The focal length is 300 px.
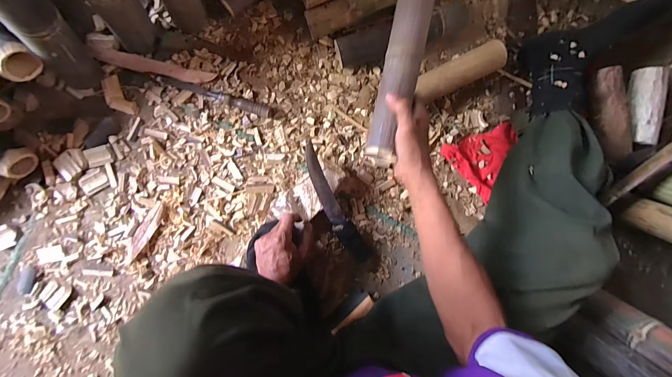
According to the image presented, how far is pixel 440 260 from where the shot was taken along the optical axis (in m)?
0.427

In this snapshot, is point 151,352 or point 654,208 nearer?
point 151,352

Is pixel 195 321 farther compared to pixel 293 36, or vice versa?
pixel 293 36

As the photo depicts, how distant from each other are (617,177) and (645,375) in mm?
352

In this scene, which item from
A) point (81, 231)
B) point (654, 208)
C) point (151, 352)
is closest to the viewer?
point (151, 352)

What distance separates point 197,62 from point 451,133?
0.556 metres

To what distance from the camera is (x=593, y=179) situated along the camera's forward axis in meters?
0.496

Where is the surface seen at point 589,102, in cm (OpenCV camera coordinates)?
(51.2, -17.3, 60.6)

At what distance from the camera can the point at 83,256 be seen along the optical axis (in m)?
0.640

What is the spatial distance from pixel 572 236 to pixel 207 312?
500mm

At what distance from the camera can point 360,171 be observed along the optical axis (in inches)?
25.77

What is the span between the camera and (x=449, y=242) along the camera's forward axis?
0.420m

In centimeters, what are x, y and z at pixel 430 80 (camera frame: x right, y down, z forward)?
(18.5, -21.1, 58.8)

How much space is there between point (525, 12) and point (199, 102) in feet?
2.345

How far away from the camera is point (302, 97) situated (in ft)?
2.108

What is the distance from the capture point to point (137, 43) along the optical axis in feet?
1.904

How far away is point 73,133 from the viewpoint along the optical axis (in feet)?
2.006

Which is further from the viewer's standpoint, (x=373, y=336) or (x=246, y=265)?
(x=246, y=265)

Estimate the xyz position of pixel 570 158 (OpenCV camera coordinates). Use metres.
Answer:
(0.381, -0.049, 0.488)

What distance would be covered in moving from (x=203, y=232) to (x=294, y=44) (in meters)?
0.443

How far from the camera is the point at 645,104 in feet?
1.971

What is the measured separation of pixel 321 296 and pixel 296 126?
0.375m

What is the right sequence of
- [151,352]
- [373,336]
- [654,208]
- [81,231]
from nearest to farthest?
[151,352]
[373,336]
[654,208]
[81,231]
